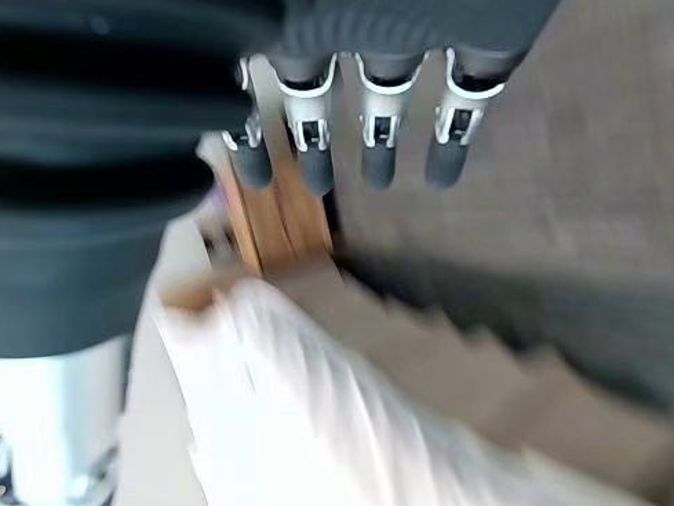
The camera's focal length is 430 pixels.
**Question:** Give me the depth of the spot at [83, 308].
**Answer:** 7.5 centimeters.

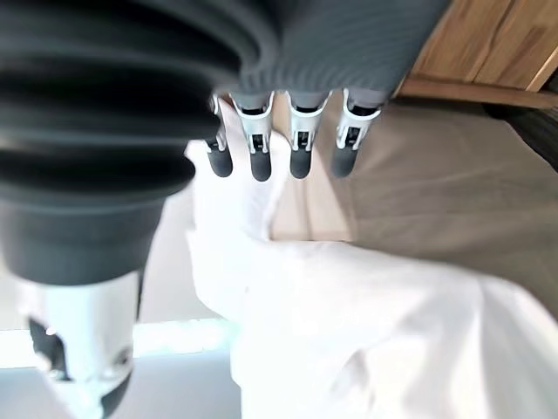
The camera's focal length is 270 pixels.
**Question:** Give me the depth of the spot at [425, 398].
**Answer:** 20.9 centimeters.

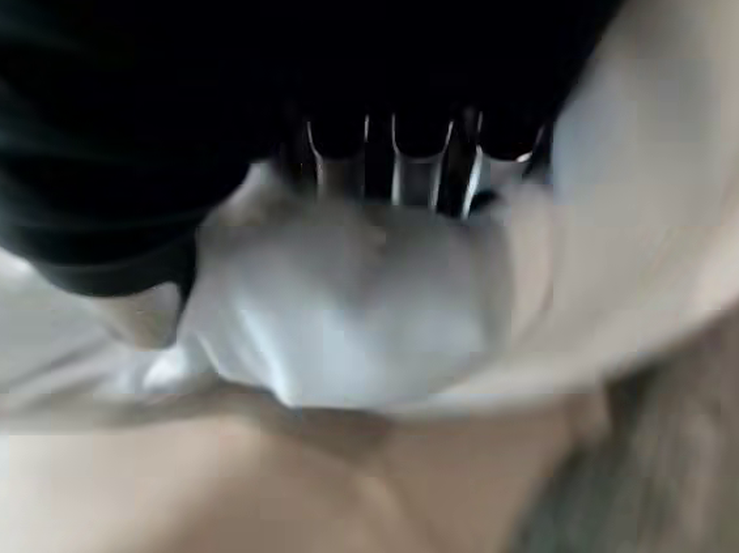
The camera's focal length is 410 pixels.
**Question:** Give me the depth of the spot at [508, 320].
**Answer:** 9.2 centimeters.

